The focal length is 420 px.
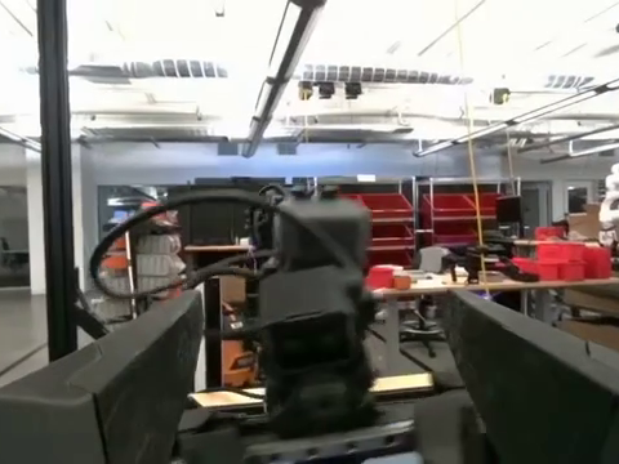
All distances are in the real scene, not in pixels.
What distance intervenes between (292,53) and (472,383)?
2732 millimetres

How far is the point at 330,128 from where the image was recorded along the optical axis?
16.538 feet

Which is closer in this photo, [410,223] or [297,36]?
[297,36]

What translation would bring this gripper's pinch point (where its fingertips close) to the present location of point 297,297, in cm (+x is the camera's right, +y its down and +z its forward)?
(-1.0, 1.6, 11.4)

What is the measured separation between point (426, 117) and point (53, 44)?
16.176ft

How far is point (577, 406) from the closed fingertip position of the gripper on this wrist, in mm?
58

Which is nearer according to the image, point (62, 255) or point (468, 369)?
point (468, 369)

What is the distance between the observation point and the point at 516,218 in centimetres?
442.3

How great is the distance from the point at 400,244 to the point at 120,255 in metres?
2.82

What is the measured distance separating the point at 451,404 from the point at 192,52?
3.96 metres

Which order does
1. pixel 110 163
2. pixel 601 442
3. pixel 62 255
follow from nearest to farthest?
pixel 601 442 → pixel 62 255 → pixel 110 163

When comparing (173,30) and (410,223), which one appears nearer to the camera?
(173,30)

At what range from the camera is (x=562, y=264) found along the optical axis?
9.016ft

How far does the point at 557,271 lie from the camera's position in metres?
2.76

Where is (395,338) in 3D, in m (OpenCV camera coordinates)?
(0.605, 0.759, 3.027)

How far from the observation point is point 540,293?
3146 millimetres

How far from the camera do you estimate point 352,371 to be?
0.757 feet

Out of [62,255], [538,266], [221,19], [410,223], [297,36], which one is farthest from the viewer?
[410,223]

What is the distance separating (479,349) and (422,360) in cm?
348.1

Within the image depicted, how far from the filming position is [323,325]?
220 millimetres

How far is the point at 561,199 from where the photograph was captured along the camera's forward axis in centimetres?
509.9

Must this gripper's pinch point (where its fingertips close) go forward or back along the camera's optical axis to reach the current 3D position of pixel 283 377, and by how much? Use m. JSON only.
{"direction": "forward", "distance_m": 0.116}

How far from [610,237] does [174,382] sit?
3603 mm

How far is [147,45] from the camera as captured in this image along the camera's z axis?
3556 mm

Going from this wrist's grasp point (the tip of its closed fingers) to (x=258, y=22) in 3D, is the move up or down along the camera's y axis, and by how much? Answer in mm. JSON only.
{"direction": "up", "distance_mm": 1755}

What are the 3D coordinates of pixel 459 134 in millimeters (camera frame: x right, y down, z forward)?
(1798, -1172, 5164)

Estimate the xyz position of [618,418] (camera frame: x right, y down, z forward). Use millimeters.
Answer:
(42, 25, 60)
